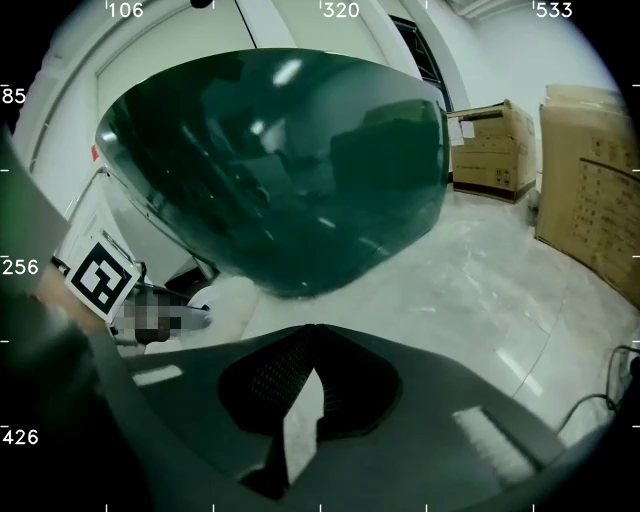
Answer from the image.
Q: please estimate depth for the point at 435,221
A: 52.3 cm
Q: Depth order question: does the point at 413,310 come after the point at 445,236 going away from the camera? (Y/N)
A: N
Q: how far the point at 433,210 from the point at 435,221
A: 8.4 cm
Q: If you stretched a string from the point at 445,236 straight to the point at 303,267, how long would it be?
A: 52.4 cm
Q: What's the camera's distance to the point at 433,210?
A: 46.7 cm
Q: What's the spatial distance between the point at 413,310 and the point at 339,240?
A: 23.4 cm
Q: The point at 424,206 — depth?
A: 42.3 cm
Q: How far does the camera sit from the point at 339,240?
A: 34.9 cm
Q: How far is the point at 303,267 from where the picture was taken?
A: 36.7 cm
